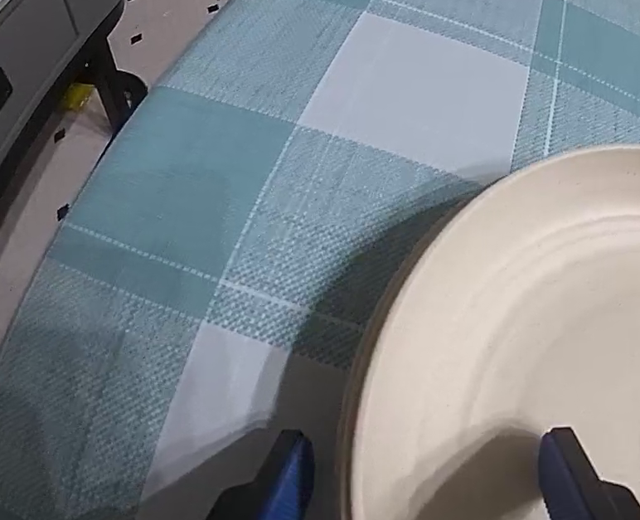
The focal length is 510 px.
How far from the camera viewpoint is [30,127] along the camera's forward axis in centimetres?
46.1

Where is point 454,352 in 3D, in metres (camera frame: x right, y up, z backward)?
(0.032, -0.023, -0.119)

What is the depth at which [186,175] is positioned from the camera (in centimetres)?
16.0

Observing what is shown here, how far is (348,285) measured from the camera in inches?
5.72

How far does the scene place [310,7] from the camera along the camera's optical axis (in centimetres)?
19.7

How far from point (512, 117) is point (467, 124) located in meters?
0.020

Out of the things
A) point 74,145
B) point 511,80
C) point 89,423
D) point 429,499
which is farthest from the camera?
point 74,145

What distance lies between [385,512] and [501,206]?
78mm

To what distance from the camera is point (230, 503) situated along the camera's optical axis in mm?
88

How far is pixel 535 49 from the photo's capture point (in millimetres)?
195

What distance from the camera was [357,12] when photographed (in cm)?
19.7

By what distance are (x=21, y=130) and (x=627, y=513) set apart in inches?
21.92

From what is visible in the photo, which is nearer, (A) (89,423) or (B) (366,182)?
(A) (89,423)

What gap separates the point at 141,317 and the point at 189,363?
0.067 ft

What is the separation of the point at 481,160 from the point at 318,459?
0.364 ft

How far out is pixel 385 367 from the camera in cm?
10.5

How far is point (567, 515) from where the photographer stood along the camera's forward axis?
0.083 m

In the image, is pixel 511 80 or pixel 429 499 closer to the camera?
pixel 429 499

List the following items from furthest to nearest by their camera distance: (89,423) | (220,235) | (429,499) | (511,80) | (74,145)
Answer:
1. (74,145)
2. (511,80)
3. (220,235)
4. (89,423)
5. (429,499)

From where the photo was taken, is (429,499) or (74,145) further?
(74,145)

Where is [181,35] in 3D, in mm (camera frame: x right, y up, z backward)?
(-253, 386, -804)

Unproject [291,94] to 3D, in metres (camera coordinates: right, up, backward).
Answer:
(-0.012, 0.059, -0.175)

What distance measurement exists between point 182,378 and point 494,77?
6.17 inches
